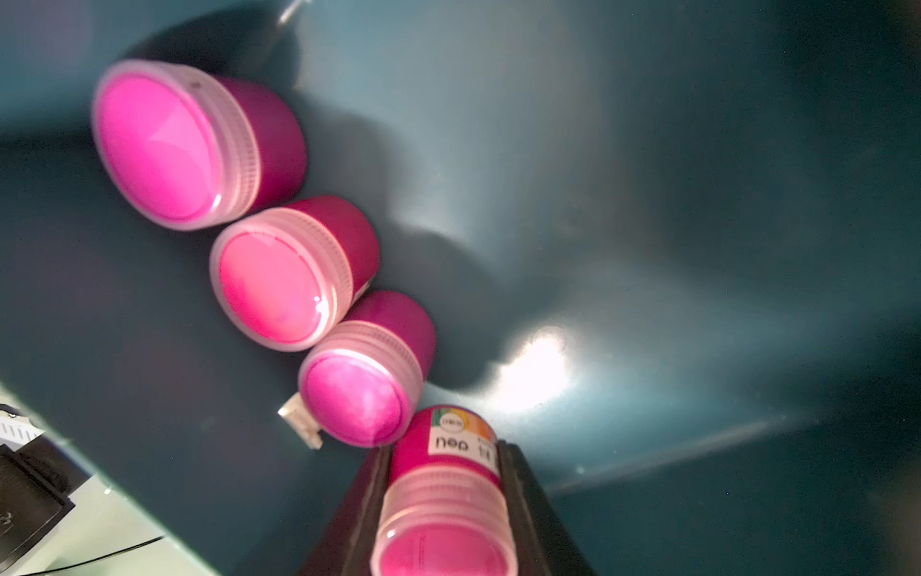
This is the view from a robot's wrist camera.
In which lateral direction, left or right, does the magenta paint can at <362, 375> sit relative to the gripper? left
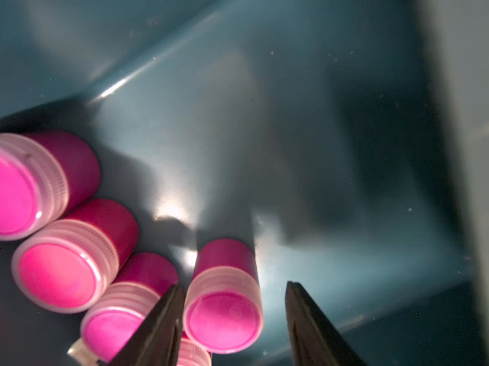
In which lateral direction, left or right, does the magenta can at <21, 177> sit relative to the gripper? left
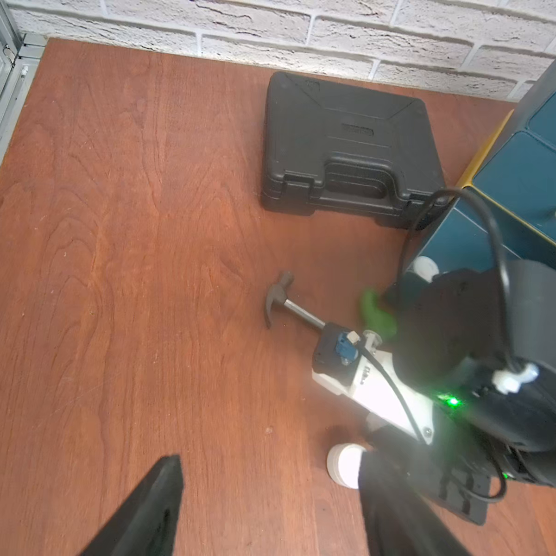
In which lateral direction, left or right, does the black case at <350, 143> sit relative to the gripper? right
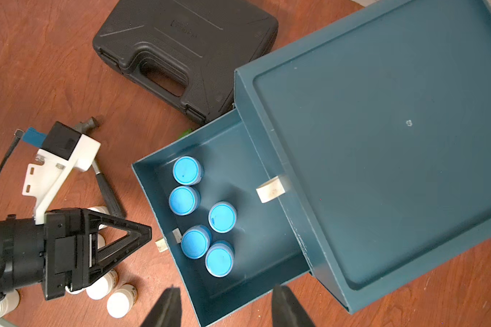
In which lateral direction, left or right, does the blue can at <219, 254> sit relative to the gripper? left
